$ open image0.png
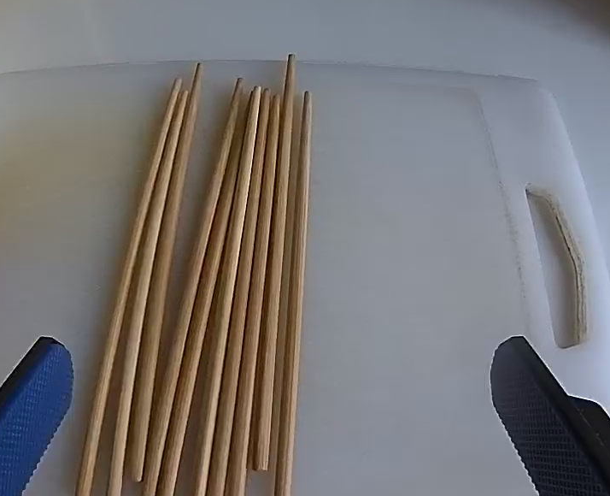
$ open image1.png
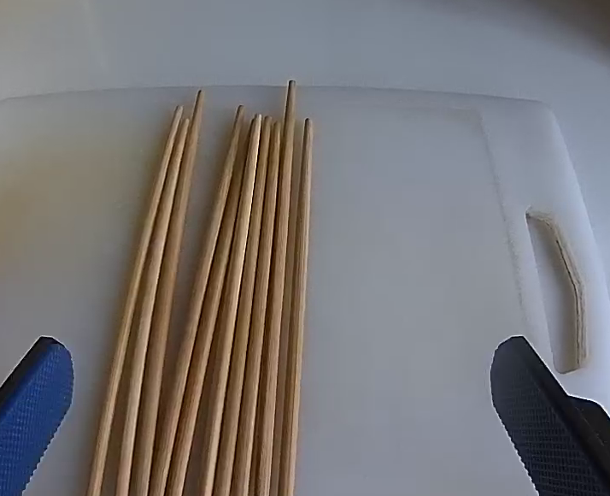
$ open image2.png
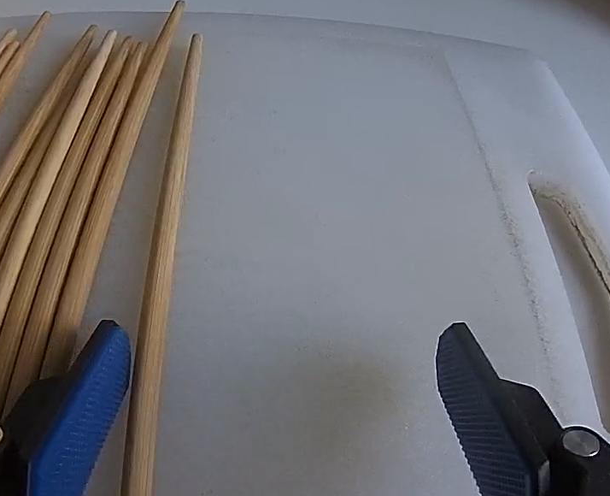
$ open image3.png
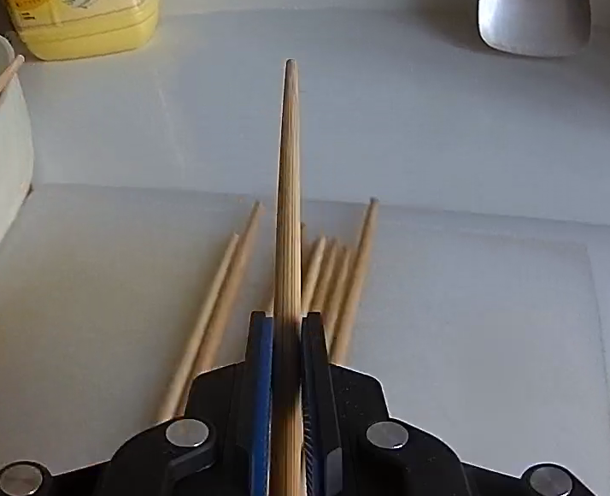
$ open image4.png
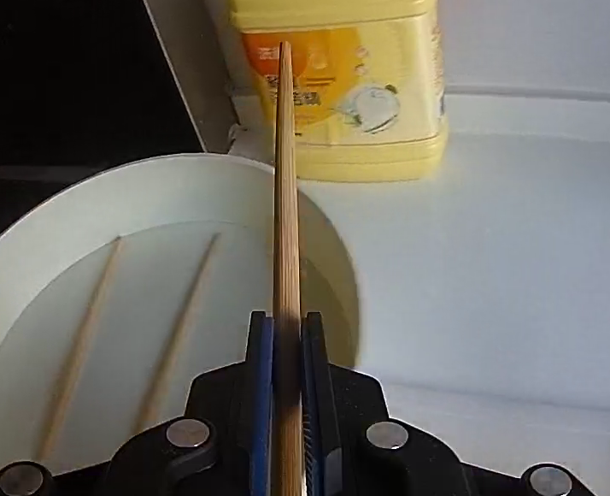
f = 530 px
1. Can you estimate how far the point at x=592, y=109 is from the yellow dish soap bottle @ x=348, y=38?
I'd say 22.0 centimeters.
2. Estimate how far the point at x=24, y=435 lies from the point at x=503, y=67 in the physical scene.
About 44.7 centimeters apart.
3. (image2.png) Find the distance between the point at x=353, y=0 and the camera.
25.4 centimeters, roughly.
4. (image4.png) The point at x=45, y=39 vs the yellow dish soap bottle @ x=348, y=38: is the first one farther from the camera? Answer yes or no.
yes
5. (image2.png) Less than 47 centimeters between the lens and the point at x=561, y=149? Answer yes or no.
yes
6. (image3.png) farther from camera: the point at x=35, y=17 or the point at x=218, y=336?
It would be the point at x=35, y=17.
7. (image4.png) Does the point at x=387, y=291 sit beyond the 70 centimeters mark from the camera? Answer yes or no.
no
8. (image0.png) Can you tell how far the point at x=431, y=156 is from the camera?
Looks like 29.4 centimeters.
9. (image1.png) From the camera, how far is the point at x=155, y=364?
It's 23.8 centimeters away.
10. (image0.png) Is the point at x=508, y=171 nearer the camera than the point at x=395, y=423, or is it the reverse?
It's the point at x=395, y=423.
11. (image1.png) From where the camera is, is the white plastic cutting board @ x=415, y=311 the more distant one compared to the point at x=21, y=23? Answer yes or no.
no
